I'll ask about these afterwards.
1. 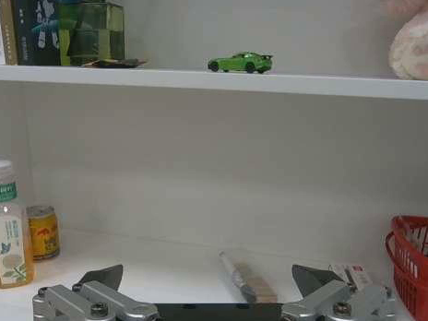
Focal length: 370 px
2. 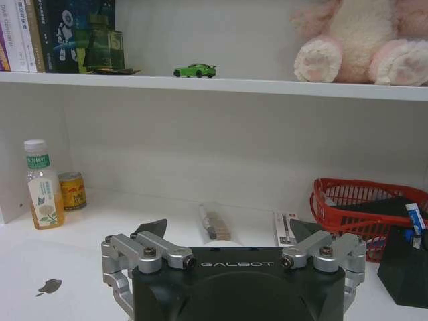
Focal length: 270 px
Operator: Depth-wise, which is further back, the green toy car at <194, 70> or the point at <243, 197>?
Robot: the point at <243, 197>
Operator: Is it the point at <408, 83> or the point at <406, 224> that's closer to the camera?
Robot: the point at <408, 83>
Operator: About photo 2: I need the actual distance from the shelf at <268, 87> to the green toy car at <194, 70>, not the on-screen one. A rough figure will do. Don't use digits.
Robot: fourteen centimetres
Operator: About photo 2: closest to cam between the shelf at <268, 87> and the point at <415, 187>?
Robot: the shelf at <268, 87>
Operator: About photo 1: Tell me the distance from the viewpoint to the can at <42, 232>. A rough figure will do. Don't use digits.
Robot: sixty-two centimetres
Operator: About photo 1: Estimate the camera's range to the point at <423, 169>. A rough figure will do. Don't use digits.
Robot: sixty-three centimetres
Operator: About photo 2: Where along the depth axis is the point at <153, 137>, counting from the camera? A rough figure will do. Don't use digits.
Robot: seventy-three centimetres
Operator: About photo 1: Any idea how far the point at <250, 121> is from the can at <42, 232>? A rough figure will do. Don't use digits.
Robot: forty-two centimetres
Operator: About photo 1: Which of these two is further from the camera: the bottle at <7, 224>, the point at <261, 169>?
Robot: the point at <261, 169>
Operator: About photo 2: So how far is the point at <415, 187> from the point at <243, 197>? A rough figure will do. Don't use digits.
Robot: forty-two centimetres
